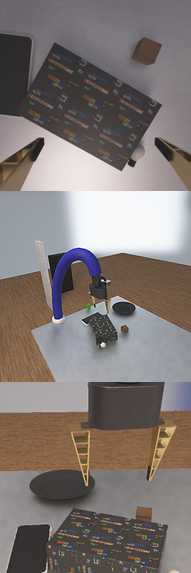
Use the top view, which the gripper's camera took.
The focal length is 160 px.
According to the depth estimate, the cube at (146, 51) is 27 cm from the camera.
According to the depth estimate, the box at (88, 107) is 25 cm from the camera.
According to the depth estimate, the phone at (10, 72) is 29 cm from the camera.
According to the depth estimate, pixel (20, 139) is 30 cm from the camera.
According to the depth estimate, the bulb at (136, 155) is 29 cm from the camera.
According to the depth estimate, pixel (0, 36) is 28 cm from the camera.
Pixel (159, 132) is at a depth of 31 cm.
